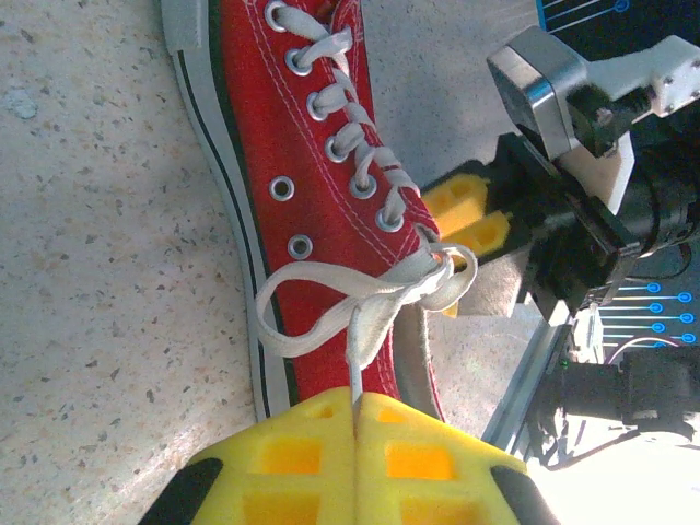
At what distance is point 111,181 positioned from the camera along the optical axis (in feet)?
0.440

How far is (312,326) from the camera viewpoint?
14.4 cm

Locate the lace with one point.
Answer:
(361,317)

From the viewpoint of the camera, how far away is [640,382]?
41.8cm

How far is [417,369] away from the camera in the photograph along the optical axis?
0.165 meters

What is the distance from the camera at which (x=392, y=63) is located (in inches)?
10.68

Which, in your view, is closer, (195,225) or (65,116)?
(65,116)

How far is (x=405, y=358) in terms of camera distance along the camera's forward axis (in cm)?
16.6

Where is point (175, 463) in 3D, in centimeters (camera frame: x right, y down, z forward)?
(-6.0, 6.9, 14.4)

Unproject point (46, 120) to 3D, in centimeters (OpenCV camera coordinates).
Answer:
(-8.7, -4.1, 12.1)

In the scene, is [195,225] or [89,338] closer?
[89,338]

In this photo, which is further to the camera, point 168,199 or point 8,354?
point 168,199

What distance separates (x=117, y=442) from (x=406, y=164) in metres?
0.217

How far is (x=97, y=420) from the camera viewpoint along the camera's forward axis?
0.127 m

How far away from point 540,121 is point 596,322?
0.645m

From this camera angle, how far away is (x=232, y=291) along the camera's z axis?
16.7cm

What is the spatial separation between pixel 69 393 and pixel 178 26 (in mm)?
119

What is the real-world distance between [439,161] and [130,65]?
0.221 m
